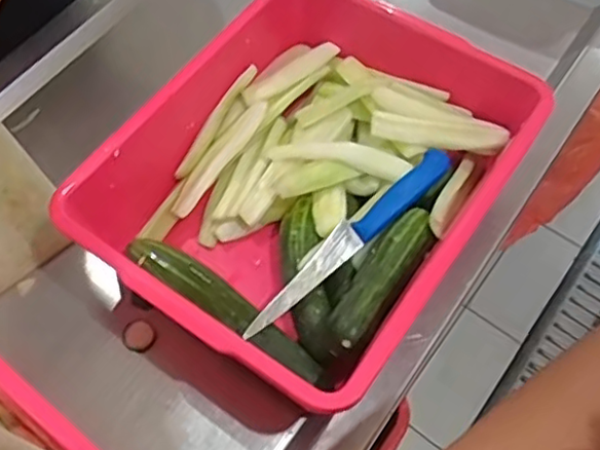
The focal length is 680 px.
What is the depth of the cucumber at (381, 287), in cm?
60.7
